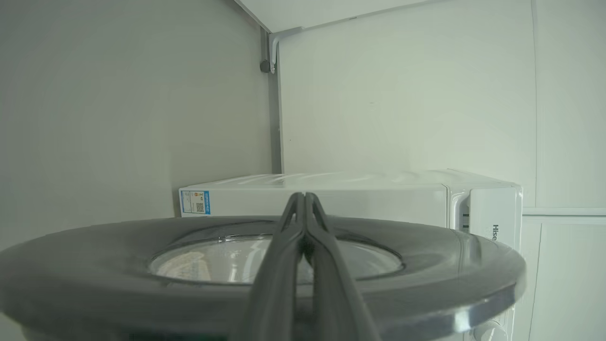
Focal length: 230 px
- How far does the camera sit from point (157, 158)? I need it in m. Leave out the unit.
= 0.640
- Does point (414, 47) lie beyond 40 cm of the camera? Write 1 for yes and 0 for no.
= 1
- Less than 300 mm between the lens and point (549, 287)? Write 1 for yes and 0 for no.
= 0
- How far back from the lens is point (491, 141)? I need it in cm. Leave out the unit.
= 84.8
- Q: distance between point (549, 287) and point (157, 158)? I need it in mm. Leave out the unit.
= 1399
